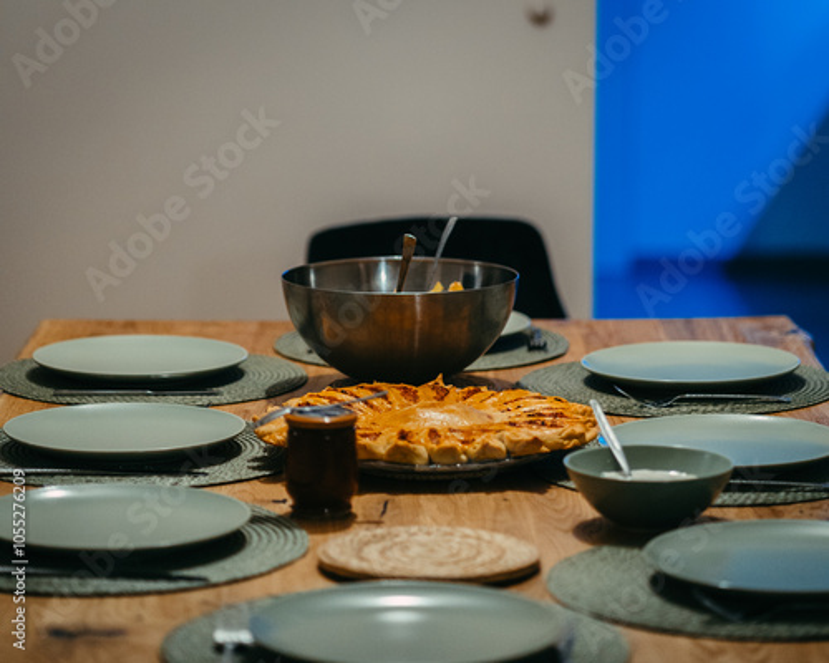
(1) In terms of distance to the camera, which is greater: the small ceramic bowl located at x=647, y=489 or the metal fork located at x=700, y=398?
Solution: The metal fork, by depth.
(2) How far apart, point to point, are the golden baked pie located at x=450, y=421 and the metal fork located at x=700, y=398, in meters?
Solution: Somewhere around 0.391 meters.
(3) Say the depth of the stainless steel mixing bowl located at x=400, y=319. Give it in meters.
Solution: 1.946 meters or so.
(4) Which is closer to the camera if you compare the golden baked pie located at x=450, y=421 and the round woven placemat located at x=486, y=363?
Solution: Closer: the golden baked pie
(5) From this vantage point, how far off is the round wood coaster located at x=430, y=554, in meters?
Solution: Roughly 1.489 meters from the viewpoint.
